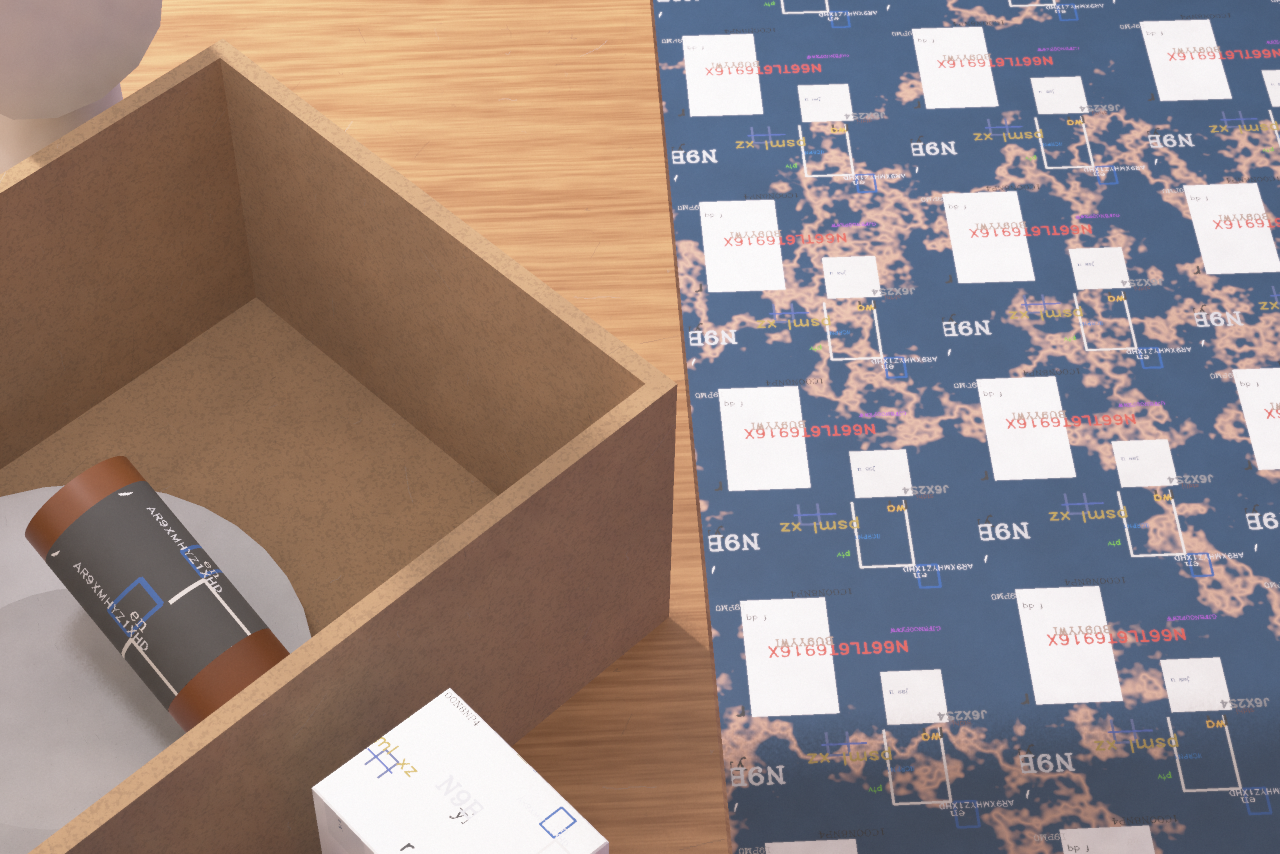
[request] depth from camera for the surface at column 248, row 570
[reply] 122.8 centimetres.
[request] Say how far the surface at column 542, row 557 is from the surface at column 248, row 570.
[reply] 18.6 centimetres.
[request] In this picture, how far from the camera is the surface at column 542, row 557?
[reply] 110.8 centimetres.
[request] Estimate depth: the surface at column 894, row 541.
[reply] 207.8 centimetres.
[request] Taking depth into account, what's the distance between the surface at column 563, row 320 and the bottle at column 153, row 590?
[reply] 21.2 centimetres.
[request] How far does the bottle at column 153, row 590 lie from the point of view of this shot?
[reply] 113.2 centimetres.
